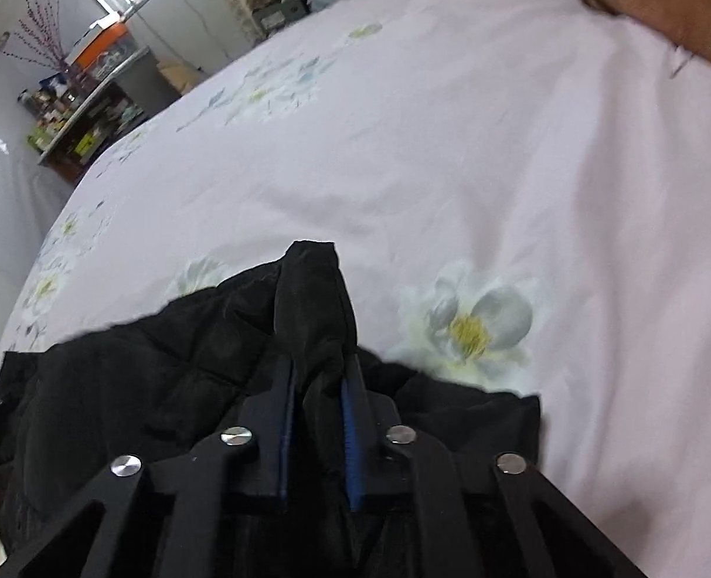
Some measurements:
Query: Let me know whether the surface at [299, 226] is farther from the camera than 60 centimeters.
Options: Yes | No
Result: No
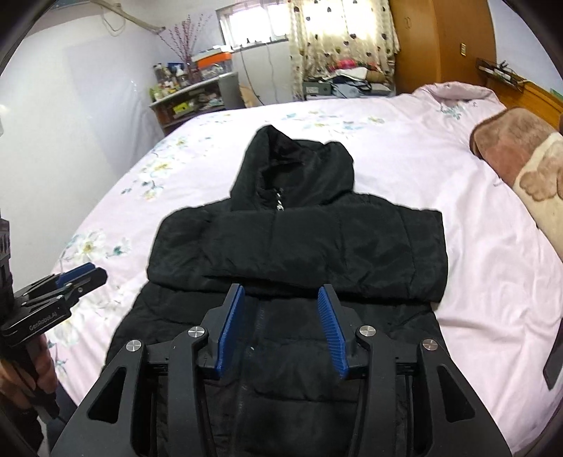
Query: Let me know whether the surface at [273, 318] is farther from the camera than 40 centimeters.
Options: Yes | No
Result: No
